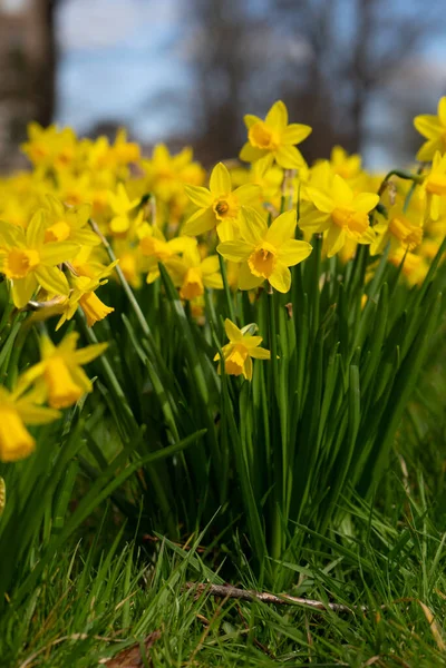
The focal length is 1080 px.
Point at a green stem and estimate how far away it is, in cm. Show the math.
Pixel: (275, 430)
Opposite edges: (269, 285), (278, 557)
Size in pixels = sqrt((278 - 269)**2 + (557 - 285)**2) = 272 px
Physical size ~ 19.7 cm
Distance = focal length * physical size / size in pixels = 1080 * 19.7 / 272 = 78.2 cm
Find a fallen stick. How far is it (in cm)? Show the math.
Pixel: (269, 598)
Opposite edges: (186, 585), (365, 611)
Size in pixels = sqrt((365 - 186)**2 + (611 - 585)**2) = 181 px
Physical size ~ 12.5 cm
Distance = focal length * physical size / size in pixels = 1080 * 12.5 / 181 = 74.6 cm
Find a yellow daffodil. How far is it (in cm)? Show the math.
Pixel: (265, 251)
Opposite edges: (225, 258), (306, 242)
Size in pixels = sqrt((306 - 225)**2 + (258 - 242)**2) = 83 px
Physical size ~ 5.5 cm
Distance = focal length * physical size / size in pixels = 1080 * 5.5 / 83 = 71.6 cm
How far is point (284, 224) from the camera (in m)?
0.725
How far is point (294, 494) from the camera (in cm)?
78.2
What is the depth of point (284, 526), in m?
0.770
